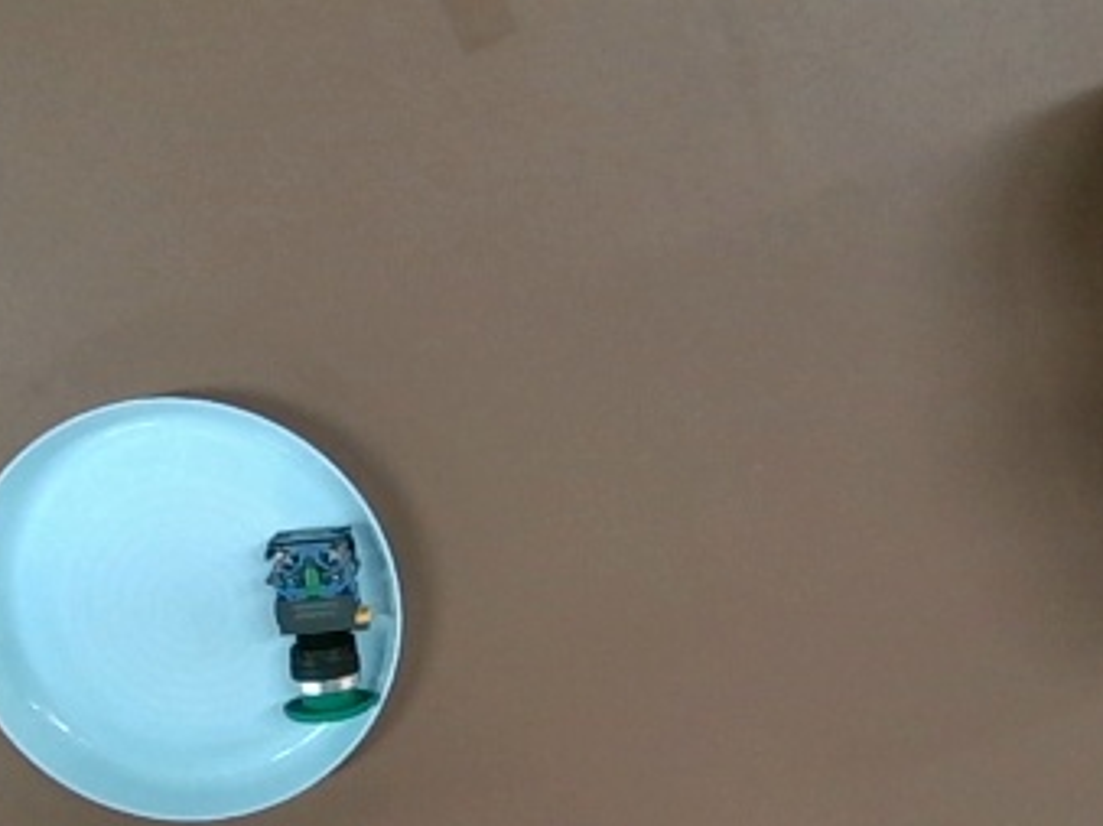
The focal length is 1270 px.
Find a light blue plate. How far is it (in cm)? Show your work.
Position in the image: (122, 645)
Edge pixels: (21, 452), (334, 765)
Size in pixels = sqrt((334 - 21)^2 + (765 - 452)^2) = 443 px
True size: about 18.3 cm
Distance = focal length * true size / size in pixels = 1270 * 18.3 / 443 = 52.5 cm
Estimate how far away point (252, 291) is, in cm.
51.4
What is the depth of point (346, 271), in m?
0.514
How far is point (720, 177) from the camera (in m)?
0.512
